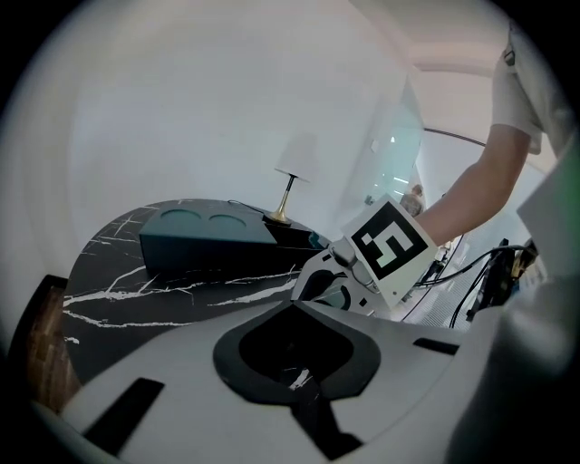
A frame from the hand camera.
Compute the depth of the box at <203, 239> in camera coordinates. Measure in centimeters. Round it. Answer can't see it if you can't see it.
Answer:
The box at <203, 239> lies at roughly 20 centimetres from the camera.
